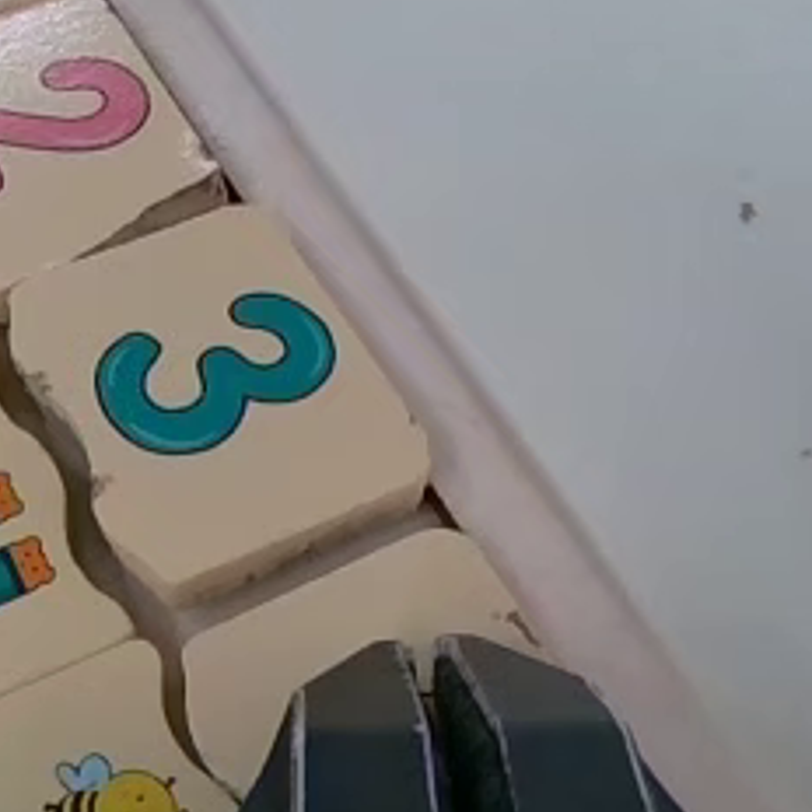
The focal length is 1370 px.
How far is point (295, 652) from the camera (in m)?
0.106
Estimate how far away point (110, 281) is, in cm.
12.3
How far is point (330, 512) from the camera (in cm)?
11.1
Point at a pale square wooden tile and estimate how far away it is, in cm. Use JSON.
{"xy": [239, 425], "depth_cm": 11.5}
